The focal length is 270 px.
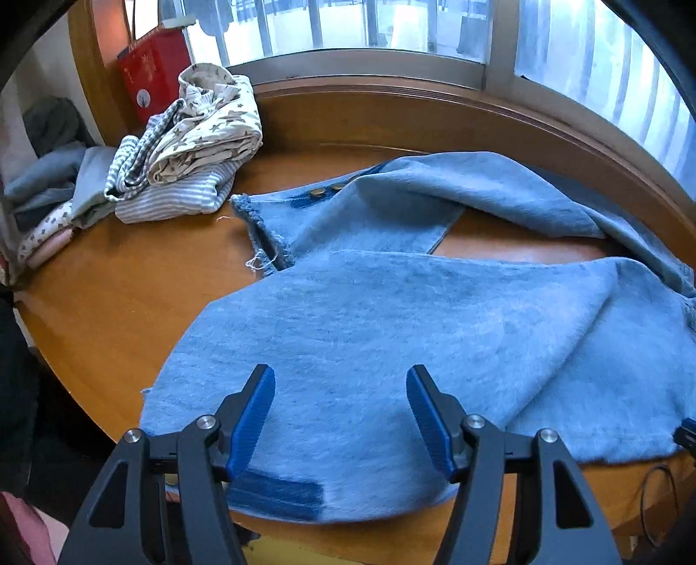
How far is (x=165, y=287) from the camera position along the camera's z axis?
0.211 meters

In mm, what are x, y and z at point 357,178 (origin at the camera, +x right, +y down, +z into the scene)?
(13, -107, 222)

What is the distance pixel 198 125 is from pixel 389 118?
22.9 centimetres

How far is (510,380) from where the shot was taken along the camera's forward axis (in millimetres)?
127

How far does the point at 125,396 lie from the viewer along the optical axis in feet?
0.504

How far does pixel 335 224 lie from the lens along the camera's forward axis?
222 millimetres

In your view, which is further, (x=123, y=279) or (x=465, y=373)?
(x=123, y=279)

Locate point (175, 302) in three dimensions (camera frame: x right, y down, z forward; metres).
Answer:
(-0.143, 0.002, 0.200)

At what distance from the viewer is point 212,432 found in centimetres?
6.6

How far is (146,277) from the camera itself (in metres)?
0.219

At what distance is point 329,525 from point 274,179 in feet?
1.074

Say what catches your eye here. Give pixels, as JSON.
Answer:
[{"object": "orange-brown wooden worktop", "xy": [108, 304]}, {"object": "window", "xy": [348, 26]}, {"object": "red box", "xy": [150, 78]}, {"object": "light blue denim garment", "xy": [413, 326]}]

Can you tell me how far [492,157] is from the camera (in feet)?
0.752

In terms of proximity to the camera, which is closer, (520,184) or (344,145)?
(520,184)

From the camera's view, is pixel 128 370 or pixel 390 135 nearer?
pixel 128 370

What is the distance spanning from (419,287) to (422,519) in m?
0.146

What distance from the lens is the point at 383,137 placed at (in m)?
0.299

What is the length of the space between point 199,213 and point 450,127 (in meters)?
0.310
